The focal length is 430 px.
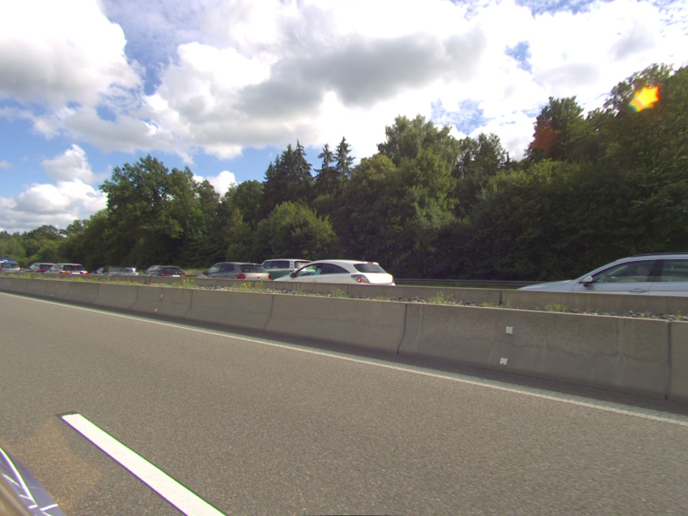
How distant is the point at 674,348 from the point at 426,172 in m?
39.9

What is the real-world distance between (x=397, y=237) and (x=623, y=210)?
18.7m

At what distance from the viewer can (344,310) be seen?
7877mm

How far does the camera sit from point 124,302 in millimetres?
14596

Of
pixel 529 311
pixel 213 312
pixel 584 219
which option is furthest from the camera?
pixel 584 219

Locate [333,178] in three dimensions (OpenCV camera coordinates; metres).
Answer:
(-1.84, -14.08, 78.12)

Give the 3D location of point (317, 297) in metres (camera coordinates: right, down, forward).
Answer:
(-0.50, 0.74, 8.37)

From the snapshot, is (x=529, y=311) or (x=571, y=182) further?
(x=571, y=182)

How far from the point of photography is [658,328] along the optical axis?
469cm

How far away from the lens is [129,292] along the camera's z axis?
14.4 m

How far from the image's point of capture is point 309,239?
164 feet

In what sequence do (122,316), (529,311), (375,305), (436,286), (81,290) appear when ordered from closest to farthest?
(529,311)
(375,305)
(436,286)
(122,316)
(81,290)

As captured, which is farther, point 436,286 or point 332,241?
point 332,241

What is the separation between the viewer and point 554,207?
30686 millimetres

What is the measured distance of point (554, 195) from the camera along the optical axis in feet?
102

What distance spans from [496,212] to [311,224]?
23.2m

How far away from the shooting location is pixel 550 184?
30581 mm

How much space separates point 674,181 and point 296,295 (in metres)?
29.1

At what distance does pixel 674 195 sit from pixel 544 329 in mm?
29499

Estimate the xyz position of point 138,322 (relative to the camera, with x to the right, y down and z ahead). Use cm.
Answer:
(-537, 163, 1137)

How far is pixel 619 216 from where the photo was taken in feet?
94.7

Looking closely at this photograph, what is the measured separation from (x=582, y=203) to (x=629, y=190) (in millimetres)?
3531

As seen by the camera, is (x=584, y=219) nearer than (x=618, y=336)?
No
